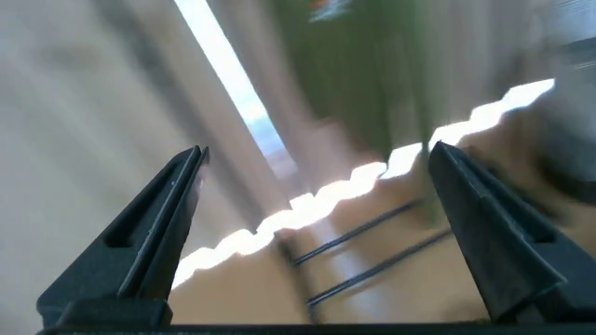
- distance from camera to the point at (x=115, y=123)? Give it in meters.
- I'd estimate 0.85 metres.
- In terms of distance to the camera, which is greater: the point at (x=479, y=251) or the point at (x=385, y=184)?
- The point at (x=385, y=184).
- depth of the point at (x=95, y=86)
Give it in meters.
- I'd say 0.78 metres.
